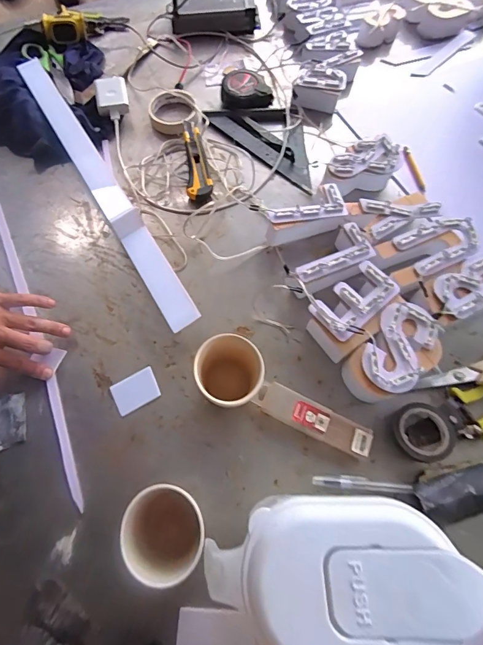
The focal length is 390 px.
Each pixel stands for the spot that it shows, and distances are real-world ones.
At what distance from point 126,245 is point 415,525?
43.6 centimetres

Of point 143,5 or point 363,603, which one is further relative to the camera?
point 143,5

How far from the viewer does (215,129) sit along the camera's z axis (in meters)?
0.643

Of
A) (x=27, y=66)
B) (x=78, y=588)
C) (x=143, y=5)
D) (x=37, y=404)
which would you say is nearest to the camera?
(x=78, y=588)

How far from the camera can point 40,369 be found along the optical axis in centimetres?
48.4

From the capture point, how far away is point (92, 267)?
1.799 feet

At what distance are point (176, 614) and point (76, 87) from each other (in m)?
0.793

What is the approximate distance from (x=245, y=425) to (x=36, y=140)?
57.5cm

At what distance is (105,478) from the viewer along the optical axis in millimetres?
466

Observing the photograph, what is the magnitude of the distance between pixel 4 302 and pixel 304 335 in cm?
38.4

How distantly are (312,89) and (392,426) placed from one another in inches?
21.61

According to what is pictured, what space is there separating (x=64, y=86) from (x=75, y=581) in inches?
29.78

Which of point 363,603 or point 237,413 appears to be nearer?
point 363,603

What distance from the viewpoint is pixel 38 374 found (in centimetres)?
48.2

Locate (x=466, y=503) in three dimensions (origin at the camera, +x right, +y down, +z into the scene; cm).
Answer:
(22.6, 17.5, 46.8)

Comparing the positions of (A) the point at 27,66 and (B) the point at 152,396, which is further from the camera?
(A) the point at 27,66

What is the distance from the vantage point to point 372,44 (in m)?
0.708

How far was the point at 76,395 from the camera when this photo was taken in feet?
1.618

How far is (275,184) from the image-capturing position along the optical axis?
0.617m

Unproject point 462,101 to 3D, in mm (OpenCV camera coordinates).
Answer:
(401, -411, 686)

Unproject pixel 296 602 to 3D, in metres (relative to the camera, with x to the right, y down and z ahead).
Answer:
(0.031, 0.167, 0.282)

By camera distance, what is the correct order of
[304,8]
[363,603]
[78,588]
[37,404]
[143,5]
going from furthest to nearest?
[143,5] → [304,8] → [37,404] → [78,588] → [363,603]

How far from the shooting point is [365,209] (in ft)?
1.794
